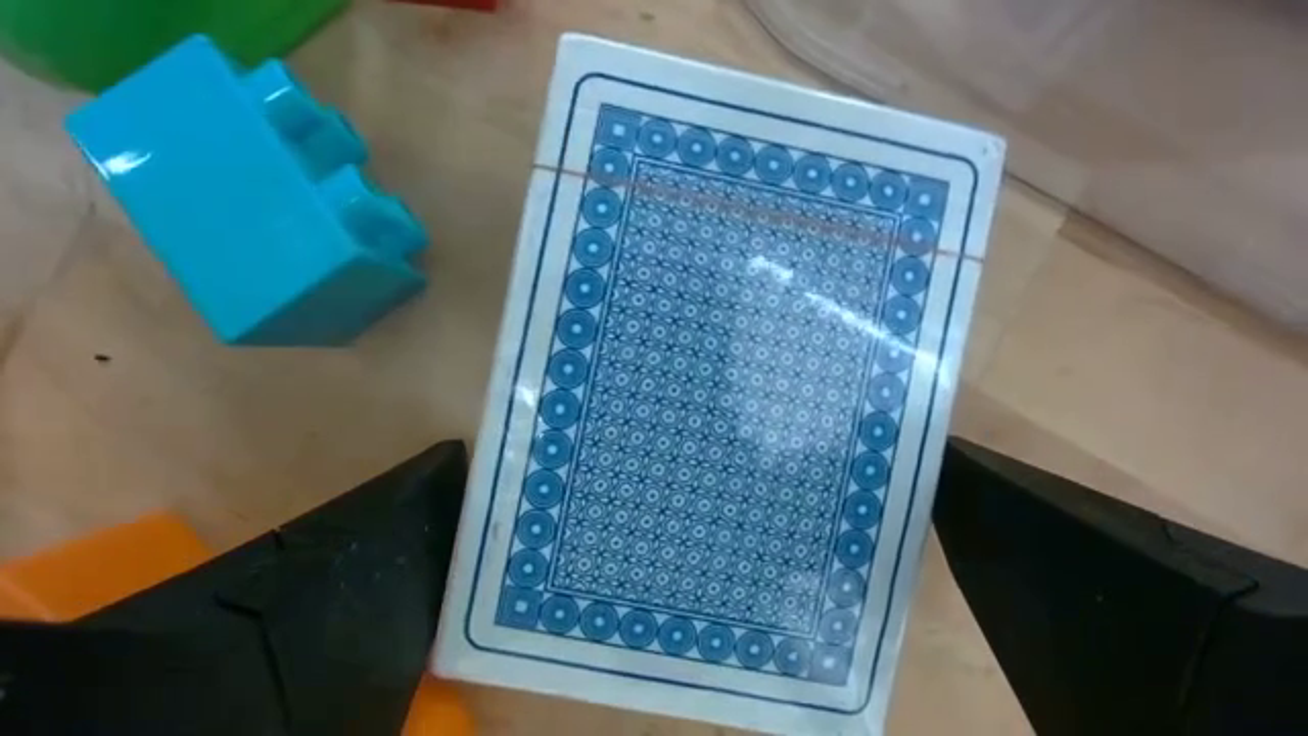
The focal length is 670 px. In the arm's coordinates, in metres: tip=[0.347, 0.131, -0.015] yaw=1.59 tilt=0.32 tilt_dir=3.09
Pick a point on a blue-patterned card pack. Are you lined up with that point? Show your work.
Blue-patterned card pack: pixel (728, 389)
Going straight down, the gripper lands at: (716, 478)
Gap right in the picture ≈ -0.001 m
Gap up in the picture ≈ 0.016 m
Picture right, in the arm's axes = (cos(yaw), sin(yaw)) = (cos(1.59), sin(1.59)) = (-0.019, 1.000)
Picture up, in the arm's axes = (-sin(yaw), cos(yaw)) = (-1.000, -0.019)
Move = gap right · picture right + gap up · picture up = -0.001 · (-0.019, 1.000) + 0.016 · (-1.000, -0.019) = (-0.016, -0.001) m
New position = tip + move = (0.347, 0.131) + (-0.016, -0.001) = (0.331, 0.130) m
Distance to move = √((-0.016)² + (-0.001)²) = 0.016 m
Lined up (within 0.02 m)? 0.016 < 0.02, so yes
